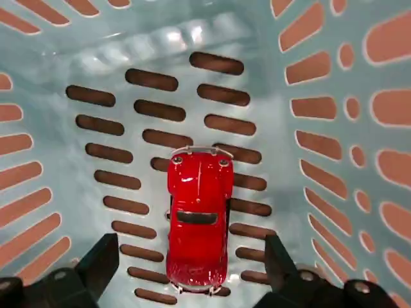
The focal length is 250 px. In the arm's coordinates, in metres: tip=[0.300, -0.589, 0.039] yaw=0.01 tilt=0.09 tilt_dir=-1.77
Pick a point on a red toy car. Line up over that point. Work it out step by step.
Red toy car: pixel (200, 219)
Going straight down, the gripper lands at: (193, 238)
Error right in the image: about 0.004 m
Error up in the image: about 0.014 m
Image right, in the arm's axes = (cos(yaw), sin(yaw)) = (cos(0.01), sin(0.01)) = (1.000, 0.010)
Image up, in the arm's axes = (-sin(yaw), cos(yaw)) = (-0.010, 1.000)
Move = error right * image right + error up * image up = 0.004 * (1.000, 0.010) + 0.014 * (-0.010, 1.000) = (0.004, 0.014) m
Goal = tip + move = (0.300, -0.589) + (0.004, 0.014) = (0.304, -0.575) m
Length of the move = sqrt(0.004^2 + 0.014^2) = 0.015 m
Lined up before moving (within 0.02 m)? 0.015 < 0.02, so yes
